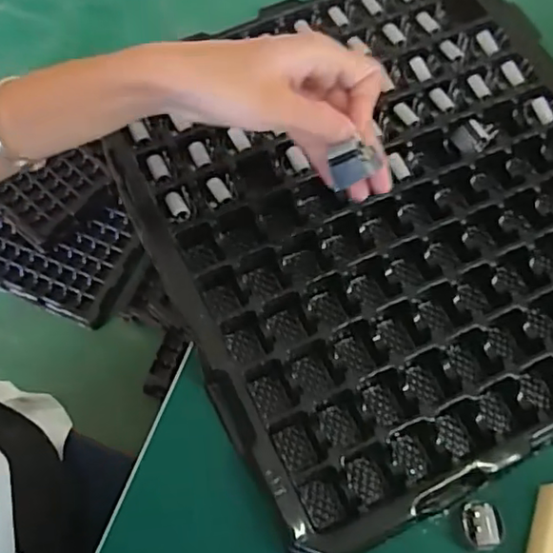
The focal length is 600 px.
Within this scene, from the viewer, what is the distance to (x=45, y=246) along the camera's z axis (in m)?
1.231

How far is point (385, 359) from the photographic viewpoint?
393mm

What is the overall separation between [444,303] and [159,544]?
0.257 m

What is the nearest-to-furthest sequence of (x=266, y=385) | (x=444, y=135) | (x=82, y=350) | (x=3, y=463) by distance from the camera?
(x=3, y=463) < (x=266, y=385) < (x=444, y=135) < (x=82, y=350)

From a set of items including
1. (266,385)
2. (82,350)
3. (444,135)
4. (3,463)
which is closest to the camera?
(3,463)

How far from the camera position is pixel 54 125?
1.170 feet

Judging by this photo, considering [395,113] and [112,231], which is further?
[112,231]

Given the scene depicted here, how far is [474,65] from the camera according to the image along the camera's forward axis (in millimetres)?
502

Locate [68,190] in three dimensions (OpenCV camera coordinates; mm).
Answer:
(-447, -182, 1283)

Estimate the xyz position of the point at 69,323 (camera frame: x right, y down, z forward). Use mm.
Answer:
(-412, 94, 1184)

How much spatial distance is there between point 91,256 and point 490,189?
3.126 ft

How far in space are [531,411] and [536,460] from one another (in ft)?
0.117

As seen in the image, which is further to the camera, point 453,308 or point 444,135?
point 444,135

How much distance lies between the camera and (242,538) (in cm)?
40.9

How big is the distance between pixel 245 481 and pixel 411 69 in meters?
0.347

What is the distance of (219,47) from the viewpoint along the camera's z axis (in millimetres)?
337

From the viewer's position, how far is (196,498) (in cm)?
41.3

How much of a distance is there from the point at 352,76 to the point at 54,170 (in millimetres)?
1080

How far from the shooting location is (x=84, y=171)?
4.249 ft

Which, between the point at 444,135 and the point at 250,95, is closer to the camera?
the point at 250,95

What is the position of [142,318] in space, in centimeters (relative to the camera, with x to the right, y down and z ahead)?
(-26.4, 8.3, 116.8)

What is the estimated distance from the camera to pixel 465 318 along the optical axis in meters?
0.407

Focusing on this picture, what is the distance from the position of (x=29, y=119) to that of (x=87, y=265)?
0.918m
